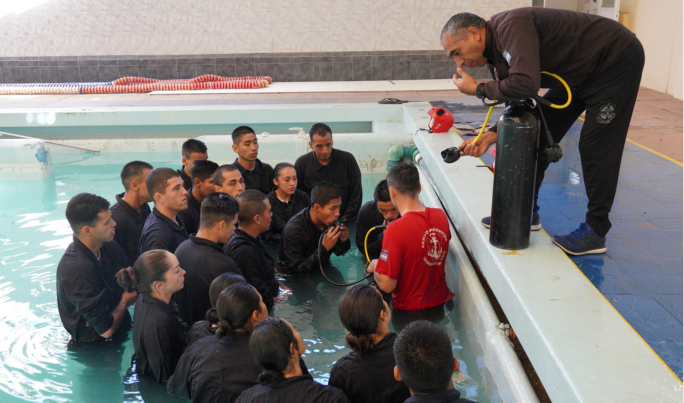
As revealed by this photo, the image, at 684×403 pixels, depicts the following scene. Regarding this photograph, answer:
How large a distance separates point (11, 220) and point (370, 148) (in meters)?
4.57

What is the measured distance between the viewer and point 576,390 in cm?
181

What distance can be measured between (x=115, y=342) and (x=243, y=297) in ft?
5.03

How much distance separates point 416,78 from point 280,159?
20.9 feet

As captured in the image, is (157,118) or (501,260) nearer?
(501,260)

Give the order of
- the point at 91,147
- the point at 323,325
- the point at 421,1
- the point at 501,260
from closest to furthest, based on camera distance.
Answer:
the point at 501,260, the point at 323,325, the point at 91,147, the point at 421,1

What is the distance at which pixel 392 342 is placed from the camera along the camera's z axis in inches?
88.1

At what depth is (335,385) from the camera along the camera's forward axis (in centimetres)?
227

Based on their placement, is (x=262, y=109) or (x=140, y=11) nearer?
(x=262, y=109)

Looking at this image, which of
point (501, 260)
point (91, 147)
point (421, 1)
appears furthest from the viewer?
point (421, 1)

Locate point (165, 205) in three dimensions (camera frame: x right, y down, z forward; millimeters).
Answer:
(-1263, 32, 3551)

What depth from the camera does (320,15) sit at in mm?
12266

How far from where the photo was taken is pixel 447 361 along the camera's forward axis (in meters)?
1.82

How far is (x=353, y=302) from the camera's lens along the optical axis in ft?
7.31

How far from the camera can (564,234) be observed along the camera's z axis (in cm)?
323

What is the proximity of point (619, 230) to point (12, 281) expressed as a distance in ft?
15.8

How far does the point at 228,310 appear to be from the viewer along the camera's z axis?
232cm

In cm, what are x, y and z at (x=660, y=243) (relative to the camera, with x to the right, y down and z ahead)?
(198, 26, 309)

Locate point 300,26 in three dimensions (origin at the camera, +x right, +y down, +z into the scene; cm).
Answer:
(-103, -434, 1232)

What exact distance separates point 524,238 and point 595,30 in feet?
3.98

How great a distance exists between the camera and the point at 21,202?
635 cm

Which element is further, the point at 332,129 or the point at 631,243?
the point at 332,129

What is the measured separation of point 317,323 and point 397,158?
12.2ft
